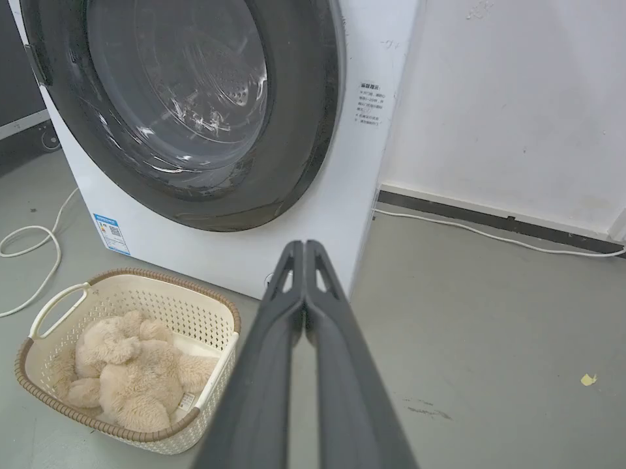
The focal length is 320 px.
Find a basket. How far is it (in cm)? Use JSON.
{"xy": [192, 308], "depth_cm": 58.2}
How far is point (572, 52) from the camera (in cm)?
66.8
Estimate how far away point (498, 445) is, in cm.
51.5
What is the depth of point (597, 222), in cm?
85.3
